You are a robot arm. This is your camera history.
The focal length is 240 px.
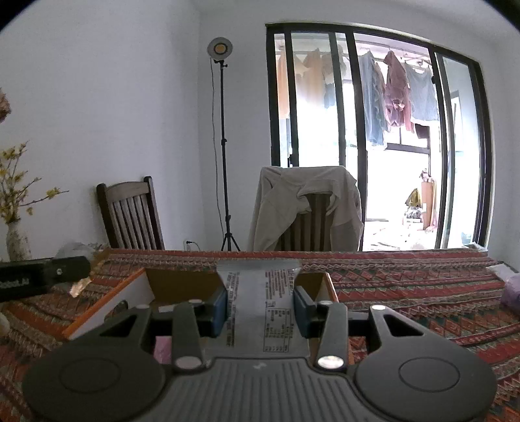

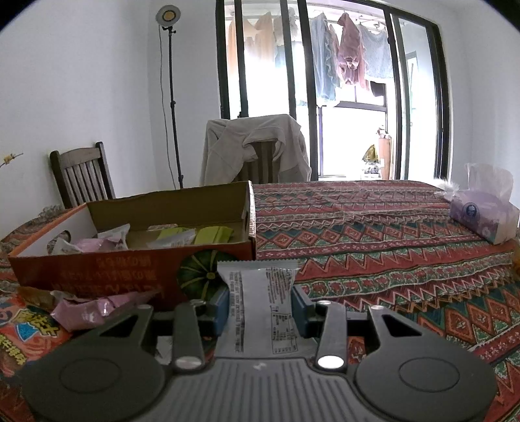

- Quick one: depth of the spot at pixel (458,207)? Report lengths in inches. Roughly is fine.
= 14
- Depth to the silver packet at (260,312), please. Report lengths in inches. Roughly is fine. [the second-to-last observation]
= 4
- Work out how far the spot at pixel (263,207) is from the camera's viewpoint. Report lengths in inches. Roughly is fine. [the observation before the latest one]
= 47
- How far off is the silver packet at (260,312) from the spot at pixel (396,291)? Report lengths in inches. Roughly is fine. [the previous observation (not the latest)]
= 16
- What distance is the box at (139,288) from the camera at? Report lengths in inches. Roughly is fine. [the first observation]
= 15
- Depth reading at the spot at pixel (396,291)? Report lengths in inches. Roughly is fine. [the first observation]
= 16
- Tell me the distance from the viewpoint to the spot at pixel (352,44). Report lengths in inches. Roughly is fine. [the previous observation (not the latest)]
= 66
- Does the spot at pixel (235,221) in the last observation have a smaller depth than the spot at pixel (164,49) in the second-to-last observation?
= Yep.
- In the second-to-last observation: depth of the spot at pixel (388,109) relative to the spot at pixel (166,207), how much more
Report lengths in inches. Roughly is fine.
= 49
